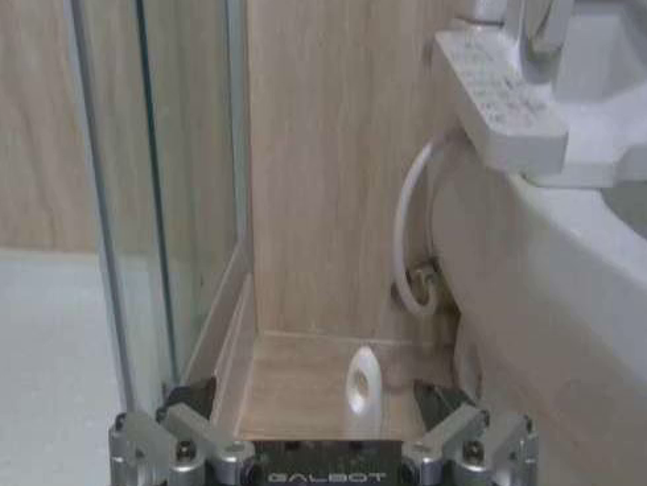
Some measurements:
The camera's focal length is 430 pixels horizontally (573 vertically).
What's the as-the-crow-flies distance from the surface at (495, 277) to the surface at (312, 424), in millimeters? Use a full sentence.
The distance from the surface at (495, 277) to the surface at (312, 424) is 409 mm.
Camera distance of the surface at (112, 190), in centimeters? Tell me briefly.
The surface at (112, 190) is at a depth of 45.4 cm.
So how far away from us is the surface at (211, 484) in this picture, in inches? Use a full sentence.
From where the picture was taken, the surface at (211, 484) is about 5.3 in away.
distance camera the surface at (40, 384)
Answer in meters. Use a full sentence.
Seen from the camera, the surface at (40, 384) lies at a depth of 0.607 m.
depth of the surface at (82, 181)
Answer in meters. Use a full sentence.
Along the camera's viewing axis, the surface at (82, 181) is 0.903 m out.
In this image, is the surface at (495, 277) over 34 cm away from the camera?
yep
